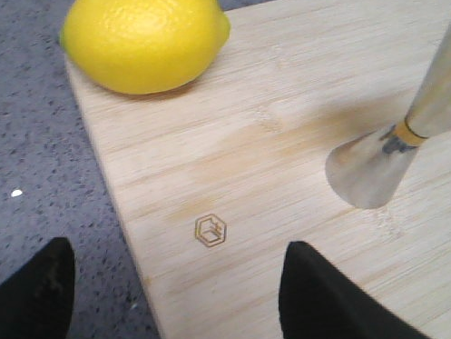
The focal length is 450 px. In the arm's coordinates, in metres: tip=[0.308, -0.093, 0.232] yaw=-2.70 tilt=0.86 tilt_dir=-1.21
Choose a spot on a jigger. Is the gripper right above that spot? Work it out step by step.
Jigger: pixel (407, 140)
Spot straight below the gripper: (145, 327)
Error right in the picture ≈ 0.114 m
Error up in the picture ≈ 0.080 m
Picture right, in the arm's axes = (cos(yaw), sin(yaw)) = (cos(-2.70), sin(-2.70)) = (-0.904, -0.427)
Picture up, in the arm's axes = (-sin(yaw), cos(yaw)) = (0.427, -0.904)
Move = error right × picture right + error up × picture up = 0.114 × (-0.904, -0.427) + 0.080 × (0.427, -0.904) = (-0.069, -0.121) m
Target = tip + move = (0.308, -0.093) + (-0.069, -0.121) = (0.239, -0.214) m
Length of the move = √((-0.069)² + (-0.121)²) = 0.139 m
Lined up (within 0.02 m)? 0.139 ≥ 0.02, so no
